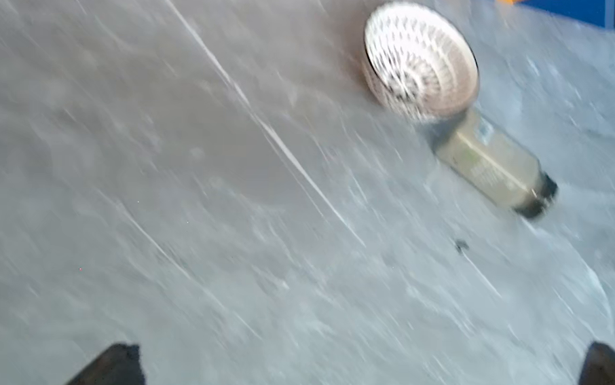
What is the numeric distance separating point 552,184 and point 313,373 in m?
0.252

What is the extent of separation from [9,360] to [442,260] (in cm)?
29.6

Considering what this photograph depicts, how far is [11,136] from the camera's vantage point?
1.126 ft

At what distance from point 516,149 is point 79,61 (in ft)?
1.232

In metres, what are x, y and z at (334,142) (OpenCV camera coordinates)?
(0.025, -0.043, 0.403)

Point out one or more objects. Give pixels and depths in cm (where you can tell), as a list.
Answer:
- small white mesh basket (419,64)
- beige black-capped bottle (491,169): 38.8 cm

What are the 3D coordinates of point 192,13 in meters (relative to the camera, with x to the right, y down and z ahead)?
(-0.105, -0.156, 0.417)

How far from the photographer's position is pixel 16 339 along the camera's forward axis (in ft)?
1.001

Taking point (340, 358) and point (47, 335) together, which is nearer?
point (47, 335)

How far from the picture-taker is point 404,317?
0.362 metres

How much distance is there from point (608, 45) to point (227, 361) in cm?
60.2

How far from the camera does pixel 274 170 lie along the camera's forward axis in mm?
380

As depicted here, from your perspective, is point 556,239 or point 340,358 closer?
point 340,358

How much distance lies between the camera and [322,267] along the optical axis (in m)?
0.362

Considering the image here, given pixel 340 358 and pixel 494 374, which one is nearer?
pixel 340 358

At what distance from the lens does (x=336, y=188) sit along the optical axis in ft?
1.273

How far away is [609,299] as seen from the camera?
1.359 feet

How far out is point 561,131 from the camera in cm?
48.0
